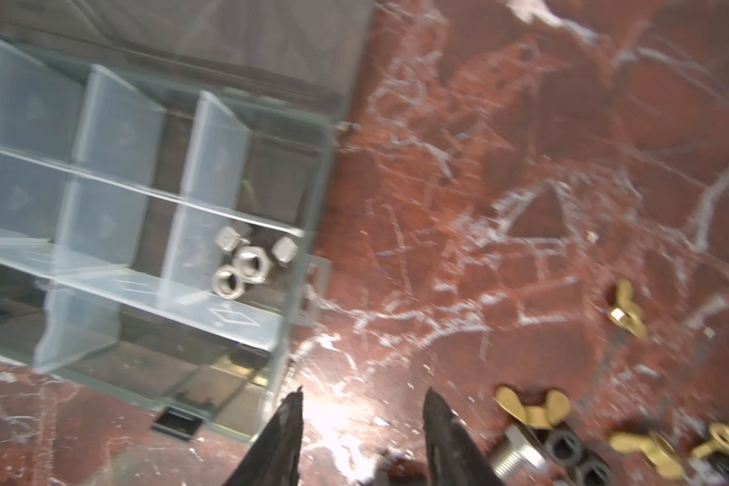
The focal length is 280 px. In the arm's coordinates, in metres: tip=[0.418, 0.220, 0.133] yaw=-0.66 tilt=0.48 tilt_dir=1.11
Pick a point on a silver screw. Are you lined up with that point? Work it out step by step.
Silver screw: at (518, 451)
Where the gripper would land: (373, 317)
Error right in the image ~ 0.101 m
Error up in the image ~ -0.079 m
Image right, in the arm's axes = (cos(yaw), sin(yaw)) = (cos(-0.66), sin(-0.66)) = (0.790, -0.613)
Image up, in the arm's axes = (-sin(yaw), cos(yaw)) = (0.613, 0.790)
Move = error right * image right + error up * image up = 0.101 * (0.790, -0.613) + (-0.079) * (0.613, 0.790) = (0.031, -0.124) m
Target = tip + move = (0.418, 0.220) + (0.031, -0.124) = (0.449, 0.096) m
Distance to move = sqrt(0.031**2 + (-0.124)**2) = 0.128 m
Lined up (within 0.02 m)? 0.128 >= 0.02, so no
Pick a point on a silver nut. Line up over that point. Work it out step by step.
Silver nut: at (251, 260)
Where the gripper would land: (373, 317)
Error right in the image ~ -0.088 m
Error up in the image ~ 0.043 m
Image right, in the arm's axes = (cos(yaw), sin(yaw)) = (cos(-0.66), sin(-0.66)) = (0.790, -0.613)
Image up, in the arm's axes = (-sin(yaw), cos(yaw)) = (0.613, 0.790)
Move = error right * image right + error up * image up = -0.088 * (0.790, -0.613) + 0.043 * (0.613, 0.790) = (-0.043, 0.088) m
Target = tip + move = (0.418, 0.220) + (-0.043, 0.088) = (0.375, 0.308) m
Distance to move = sqrt((-0.043)**2 + 0.088**2) = 0.098 m
Lined up before the move (within 0.02 m)? 0.098 >= 0.02, so no
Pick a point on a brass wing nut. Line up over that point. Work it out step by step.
Brass wing nut: at (538, 417)
Where the gripper would land: (373, 317)
Error right in the image ~ 0.116 m
Error up in the image ~ -0.060 m
Image right, in the arm's axes = (cos(yaw), sin(yaw)) = (cos(-0.66), sin(-0.66)) = (0.790, -0.613)
Image up, in the arm's axes = (-sin(yaw), cos(yaw)) = (0.613, 0.790)
Move = error right * image right + error up * image up = 0.116 * (0.790, -0.613) + (-0.060) * (0.613, 0.790) = (0.055, -0.119) m
Target = tip + move = (0.418, 0.220) + (0.055, -0.119) = (0.473, 0.101) m
Distance to move = sqrt(0.055**2 + (-0.119)**2) = 0.131 m
Lined up before the move (within 0.02 m)? 0.131 >= 0.02, so no
